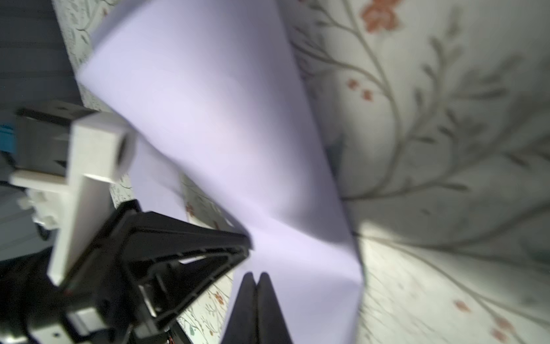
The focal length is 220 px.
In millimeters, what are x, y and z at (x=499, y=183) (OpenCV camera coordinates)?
(67, 3, 72)

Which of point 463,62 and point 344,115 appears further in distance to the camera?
point 344,115

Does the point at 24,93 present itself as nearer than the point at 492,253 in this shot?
No

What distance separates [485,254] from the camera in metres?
0.080

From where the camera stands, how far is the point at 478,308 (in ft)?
0.283

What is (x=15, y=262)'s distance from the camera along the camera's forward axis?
5.10 inches

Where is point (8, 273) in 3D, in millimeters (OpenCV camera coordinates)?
(-157, 56, 122)

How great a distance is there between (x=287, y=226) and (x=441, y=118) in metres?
0.083

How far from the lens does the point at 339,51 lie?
3.46 inches

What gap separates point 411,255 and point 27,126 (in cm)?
17.6

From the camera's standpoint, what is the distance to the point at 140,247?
0.132 meters

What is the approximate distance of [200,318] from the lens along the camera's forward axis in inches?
12.40

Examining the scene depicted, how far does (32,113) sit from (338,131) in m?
0.139

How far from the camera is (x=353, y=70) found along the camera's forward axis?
0.087 m

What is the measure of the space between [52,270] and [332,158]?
155 mm

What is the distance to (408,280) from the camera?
0.100 metres

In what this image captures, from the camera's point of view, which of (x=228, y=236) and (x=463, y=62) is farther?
(x=228, y=236)

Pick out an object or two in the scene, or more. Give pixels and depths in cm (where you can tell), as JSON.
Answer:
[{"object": "white bracket", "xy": [96, 156], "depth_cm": 10.2}, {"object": "blue connector", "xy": [5, 136]}]
